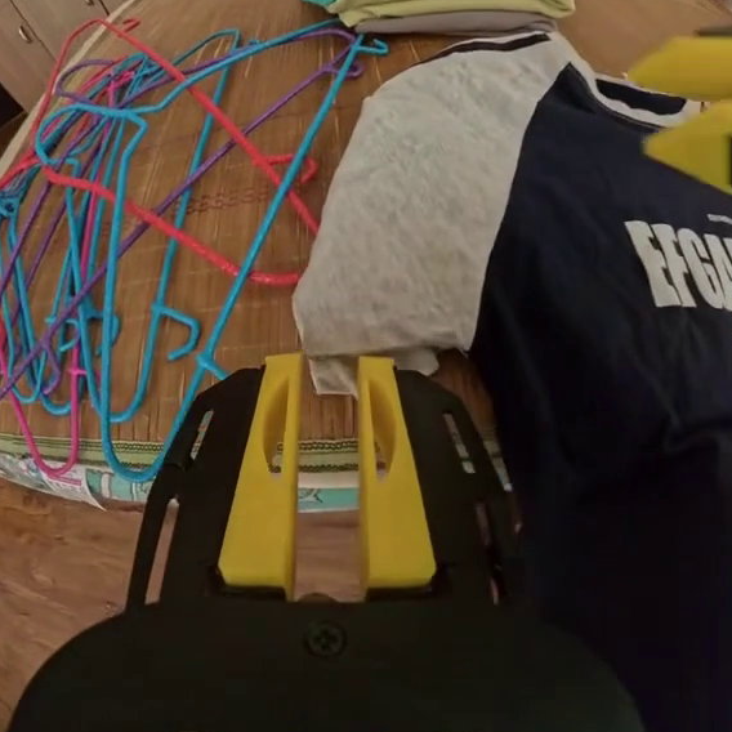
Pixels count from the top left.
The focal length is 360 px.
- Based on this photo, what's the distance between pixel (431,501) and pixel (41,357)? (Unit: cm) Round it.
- Estimated: 28 cm.
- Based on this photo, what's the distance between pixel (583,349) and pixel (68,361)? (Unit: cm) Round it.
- Estimated: 33 cm.
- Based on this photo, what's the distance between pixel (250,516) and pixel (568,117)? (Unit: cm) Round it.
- Estimated: 34 cm.
